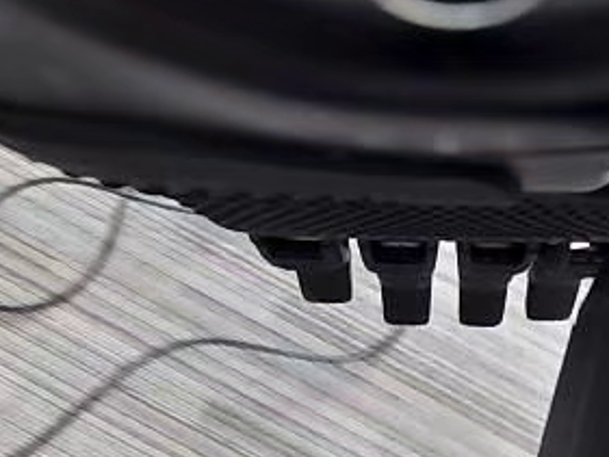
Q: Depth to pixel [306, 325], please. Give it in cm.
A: Approximately 64.9 cm.
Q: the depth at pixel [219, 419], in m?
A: The camera is 0.618 m from pixel [219, 419].
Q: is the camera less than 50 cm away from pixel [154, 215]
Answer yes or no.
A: No.
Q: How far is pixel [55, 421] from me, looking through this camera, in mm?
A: Approximately 633 mm.
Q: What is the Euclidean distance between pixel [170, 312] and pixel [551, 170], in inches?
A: About 25.0 in.
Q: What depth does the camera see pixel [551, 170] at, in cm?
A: Roughly 5.7 cm.
